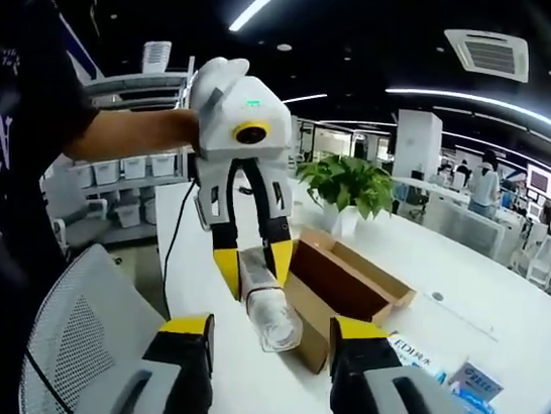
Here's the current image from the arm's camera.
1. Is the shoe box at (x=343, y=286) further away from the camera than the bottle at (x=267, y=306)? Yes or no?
yes
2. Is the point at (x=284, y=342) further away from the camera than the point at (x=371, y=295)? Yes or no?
no
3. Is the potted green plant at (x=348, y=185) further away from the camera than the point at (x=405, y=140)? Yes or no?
no
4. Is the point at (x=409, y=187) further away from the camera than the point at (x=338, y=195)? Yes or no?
yes
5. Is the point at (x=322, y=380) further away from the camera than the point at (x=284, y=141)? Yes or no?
yes
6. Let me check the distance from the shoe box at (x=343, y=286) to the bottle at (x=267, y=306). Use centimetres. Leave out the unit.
32.6
